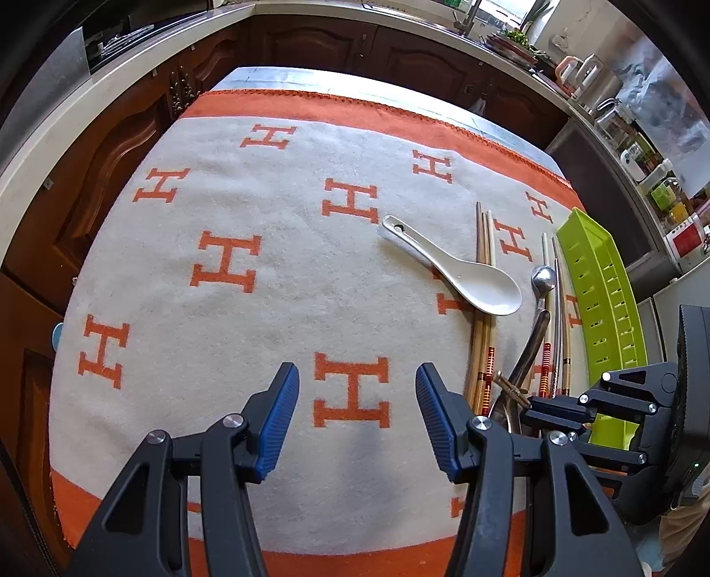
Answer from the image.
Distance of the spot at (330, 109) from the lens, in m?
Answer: 0.272
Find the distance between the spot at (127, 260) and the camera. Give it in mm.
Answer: 152
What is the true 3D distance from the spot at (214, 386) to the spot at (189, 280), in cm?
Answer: 7.3
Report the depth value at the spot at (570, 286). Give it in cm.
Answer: 25.0
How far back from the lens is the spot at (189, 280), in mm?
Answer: 160
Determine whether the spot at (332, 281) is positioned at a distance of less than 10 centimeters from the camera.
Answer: No
